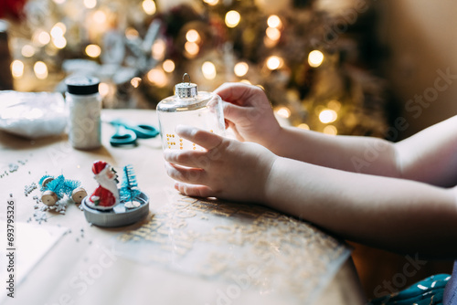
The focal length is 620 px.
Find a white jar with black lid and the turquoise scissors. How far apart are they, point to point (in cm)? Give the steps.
White jar with black lid: at (84, 111), depth ≈ 79.6 cm
Turquoise scissors: at (131, 132), depth ≈ 84.9 cm
Gap across the image ≈ 5.7 cm
Depth gap = 84.9 − 79.6 = 5.3 cm
Distance = √(gap across the image² + depth gap²) = √(5.7² + 5.3²) = 7.8 cm
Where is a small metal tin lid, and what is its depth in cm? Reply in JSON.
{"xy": [117, 213], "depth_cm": 61.8}
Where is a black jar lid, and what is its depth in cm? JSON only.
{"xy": [82, 85], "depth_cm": 78.6}
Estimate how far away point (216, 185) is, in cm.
66.9
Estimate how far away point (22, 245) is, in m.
0.597
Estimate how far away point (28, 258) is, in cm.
57.9
